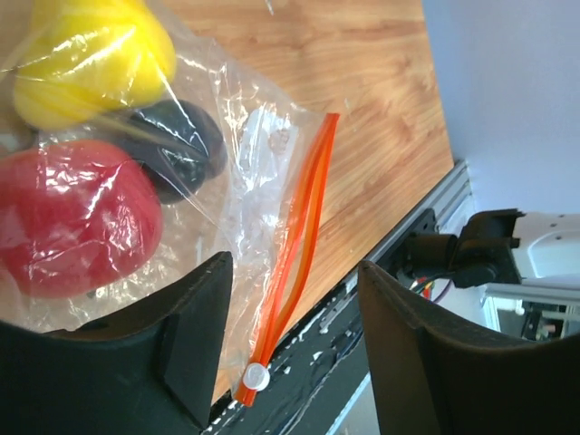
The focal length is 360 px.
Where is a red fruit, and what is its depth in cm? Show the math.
Position in the image: (82, 219)
Endpoints: (61, 143), (91, 289)
Size in pixels = √((91 - 61)² + (289 - 143)²) = 149 px
Physical size ≈ 6.8 cm
Distance = focal length · physical size / size in pixels = 360 · 6.8 / 149 = 16.4 cm
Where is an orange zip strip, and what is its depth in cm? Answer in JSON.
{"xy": [278, 321], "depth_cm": 24.3}
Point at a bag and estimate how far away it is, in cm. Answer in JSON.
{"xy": [154, 156], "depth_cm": 18.8}
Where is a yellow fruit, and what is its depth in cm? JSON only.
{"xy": [100, 56], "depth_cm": 16.6}
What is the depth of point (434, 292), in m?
0.560
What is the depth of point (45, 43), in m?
0.161
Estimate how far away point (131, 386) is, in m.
0.061
